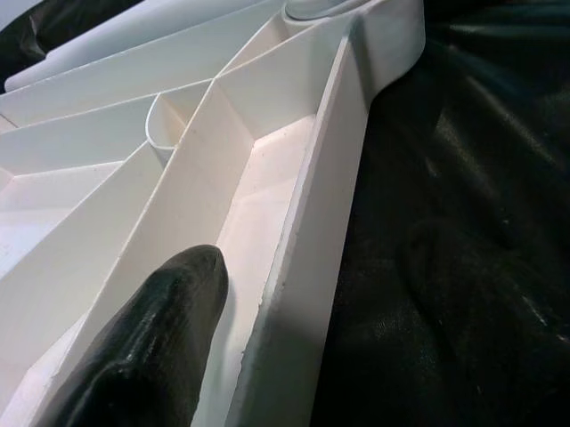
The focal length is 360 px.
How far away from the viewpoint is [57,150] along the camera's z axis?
0.25 m

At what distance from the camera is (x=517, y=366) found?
0.208ft

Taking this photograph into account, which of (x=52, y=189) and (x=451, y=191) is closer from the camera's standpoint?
(x=451, y=191)

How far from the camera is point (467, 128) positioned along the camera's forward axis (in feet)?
0.46

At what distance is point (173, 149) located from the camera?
161 mm

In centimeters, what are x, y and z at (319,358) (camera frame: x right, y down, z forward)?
(0.8, 3.8, 9.6)

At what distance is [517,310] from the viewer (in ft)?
0.21

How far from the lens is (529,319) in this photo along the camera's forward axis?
6.1 centimetres

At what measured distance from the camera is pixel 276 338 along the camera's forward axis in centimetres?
7.8

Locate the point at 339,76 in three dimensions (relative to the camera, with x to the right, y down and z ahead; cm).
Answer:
(1.8, -4.8, 12.6)

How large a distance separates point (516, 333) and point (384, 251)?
0.06 m

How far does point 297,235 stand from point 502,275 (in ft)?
0.14

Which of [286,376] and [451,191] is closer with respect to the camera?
[286,376]

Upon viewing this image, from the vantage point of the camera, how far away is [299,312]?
3.45 inches

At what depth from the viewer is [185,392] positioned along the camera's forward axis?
0.07 m

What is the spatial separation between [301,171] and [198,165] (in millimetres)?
71

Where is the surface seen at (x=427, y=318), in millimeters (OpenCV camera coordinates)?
(36, 27, 93)

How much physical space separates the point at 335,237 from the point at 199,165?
7.3 centimetres

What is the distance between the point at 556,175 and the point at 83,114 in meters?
0.23

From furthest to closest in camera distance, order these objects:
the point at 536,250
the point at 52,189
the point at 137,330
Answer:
the point at 52,189, the point at 536,250, the point at 137,330

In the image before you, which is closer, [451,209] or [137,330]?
[137,330]

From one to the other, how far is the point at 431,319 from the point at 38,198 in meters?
0.27

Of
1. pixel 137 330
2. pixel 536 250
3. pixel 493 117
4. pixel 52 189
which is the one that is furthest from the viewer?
pixel 52 189
